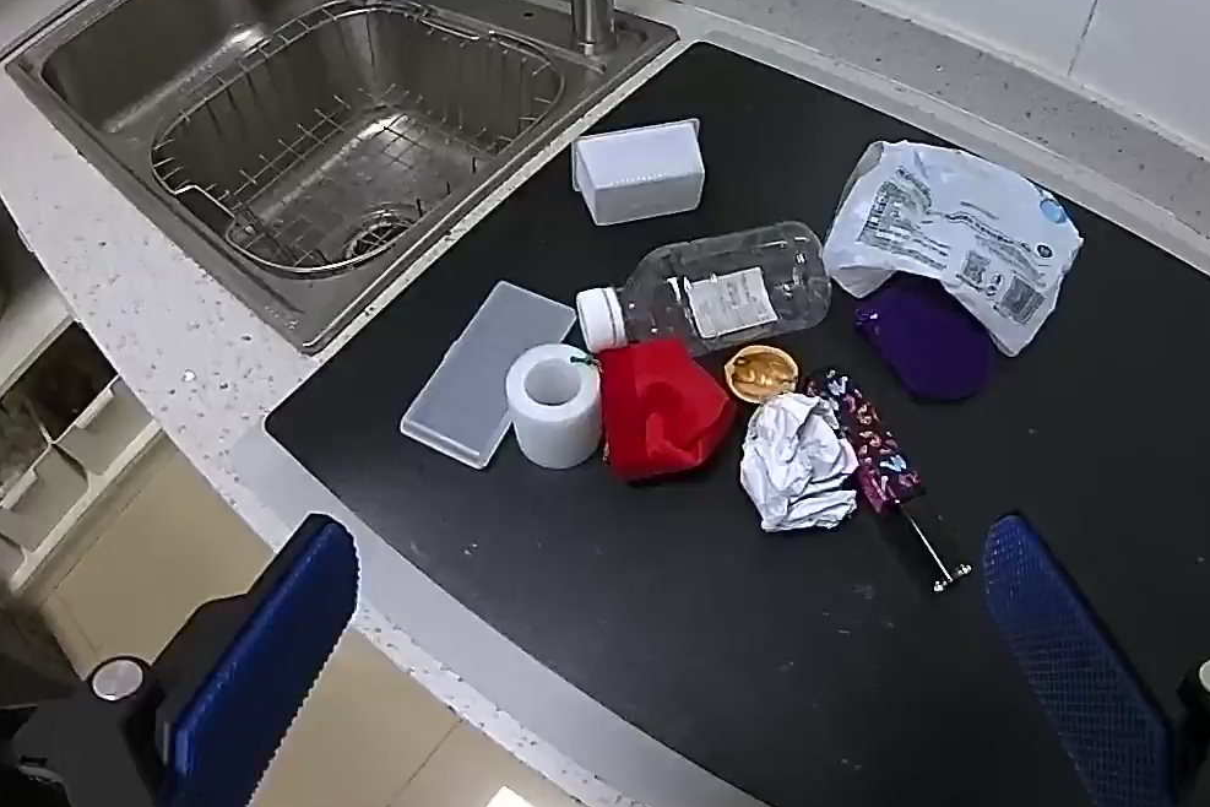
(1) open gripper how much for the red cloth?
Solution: 5.8 centimetres
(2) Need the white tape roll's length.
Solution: 5.9 centimetres
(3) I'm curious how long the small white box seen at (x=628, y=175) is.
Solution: 7.8 centimetres
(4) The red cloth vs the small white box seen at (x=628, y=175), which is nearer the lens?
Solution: the red cloth
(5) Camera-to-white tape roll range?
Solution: 34.9 centimetres
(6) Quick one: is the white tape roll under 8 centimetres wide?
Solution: yes
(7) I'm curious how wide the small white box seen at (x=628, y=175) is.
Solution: 5.4 centimetres
